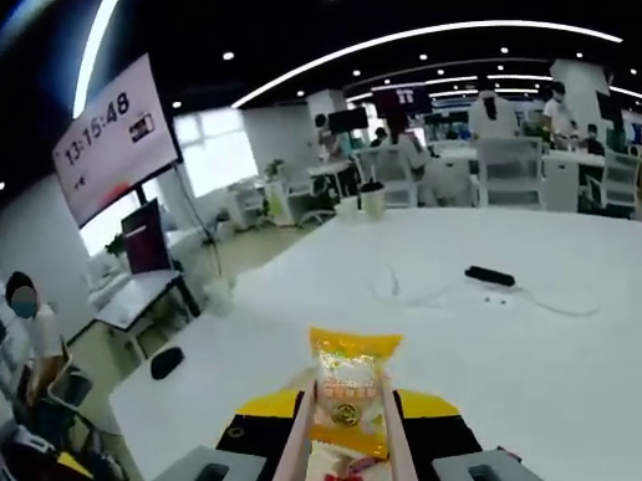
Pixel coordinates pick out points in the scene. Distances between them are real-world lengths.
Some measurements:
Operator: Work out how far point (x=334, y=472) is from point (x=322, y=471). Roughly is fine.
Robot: around 15 millimetres
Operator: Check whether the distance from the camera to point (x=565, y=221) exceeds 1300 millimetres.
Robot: no
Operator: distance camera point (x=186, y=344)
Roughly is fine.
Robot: around 558 millimetres
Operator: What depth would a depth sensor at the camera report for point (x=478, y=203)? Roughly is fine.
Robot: around 1704 millimetres
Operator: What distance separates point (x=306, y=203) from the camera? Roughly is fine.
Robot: around 4140 millimetres
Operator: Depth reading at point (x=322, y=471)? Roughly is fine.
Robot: around 220 millimetres
